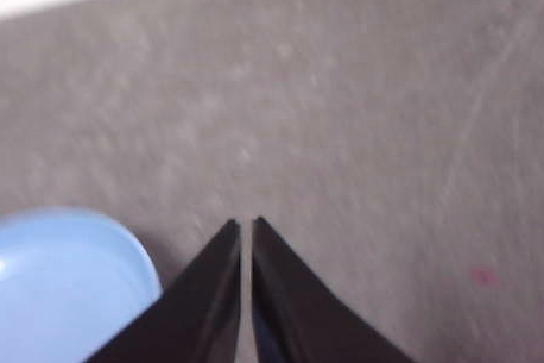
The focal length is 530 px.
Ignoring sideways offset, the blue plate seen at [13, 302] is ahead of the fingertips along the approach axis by 14.2 cm.
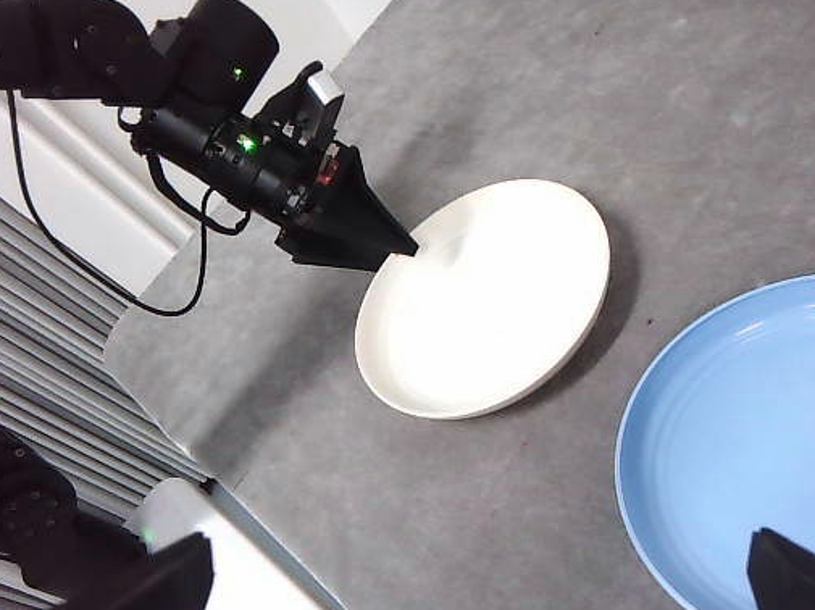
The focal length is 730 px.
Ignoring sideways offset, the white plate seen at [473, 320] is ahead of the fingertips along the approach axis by 40.1 cm.
